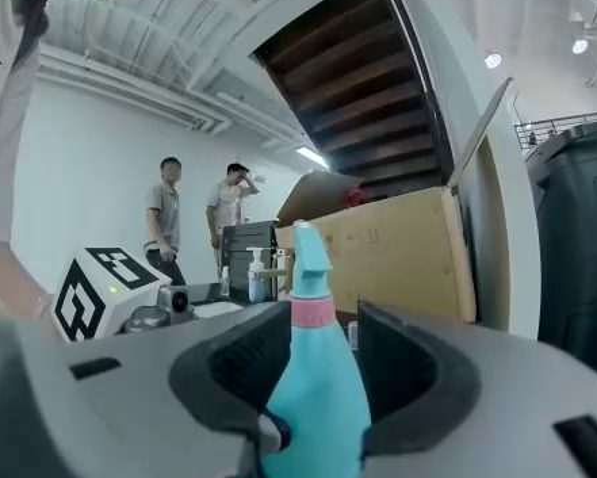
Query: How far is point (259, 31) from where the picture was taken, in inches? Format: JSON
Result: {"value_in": 42.9}
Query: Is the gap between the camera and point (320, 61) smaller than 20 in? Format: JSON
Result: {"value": false}
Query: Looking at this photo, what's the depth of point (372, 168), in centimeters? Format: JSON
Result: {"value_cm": 218.6}
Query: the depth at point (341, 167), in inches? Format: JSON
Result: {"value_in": 88.5}
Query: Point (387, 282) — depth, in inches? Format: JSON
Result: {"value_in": 17.1}
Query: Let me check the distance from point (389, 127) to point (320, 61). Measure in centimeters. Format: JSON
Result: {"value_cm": 88.8}
